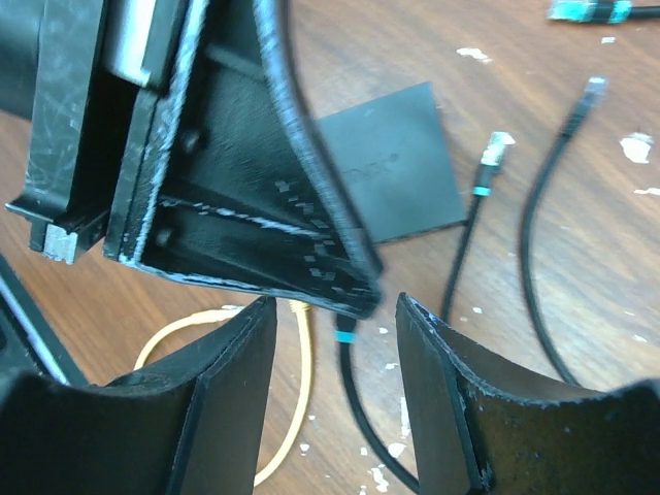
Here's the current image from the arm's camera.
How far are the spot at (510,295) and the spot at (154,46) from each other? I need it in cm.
25.5
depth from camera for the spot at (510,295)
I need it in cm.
27.3
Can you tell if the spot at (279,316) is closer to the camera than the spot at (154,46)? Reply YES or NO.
NO
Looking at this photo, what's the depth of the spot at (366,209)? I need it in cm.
28.1
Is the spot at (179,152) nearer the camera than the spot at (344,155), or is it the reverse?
spot at (179,152)
